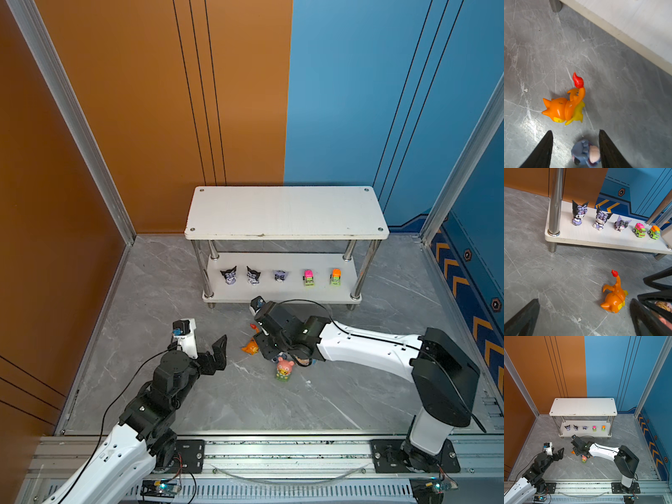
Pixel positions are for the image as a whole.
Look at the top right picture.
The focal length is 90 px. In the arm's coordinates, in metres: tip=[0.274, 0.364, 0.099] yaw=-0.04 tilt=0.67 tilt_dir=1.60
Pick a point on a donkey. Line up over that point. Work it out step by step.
Donkey: at (584, 152)
Spot straight below the gripper: (577, 119)
Error right in the picture ≈ 0.011 m
Error up in the picture ≈ -0.039 m
Picture right, in the arm's axes = (cos(yaw), sin(yaw)) = (cos(-0.04), sin(-0.04)) = (0.999, -0.040)
Picture up, in the arm's axes = (-sin(yaw), cos(yaw)) = (0.040, 0.999)
Move = error right · picture right + error up · picture up = 0.011 · (0.999, -0.040) + (-0.039) · (0.040, 0.999) = (0.009, -0.039) m
Goal = tip + move = (0.274, 0.364) + (0.009, -0.039) = (0.283, 0.325) m
Length of the move = √(0.009² + (-0.039)²) = 0.040 m
Lined up to begin with (within 0.02 m)? 0.040 ≥ 0.02, so no
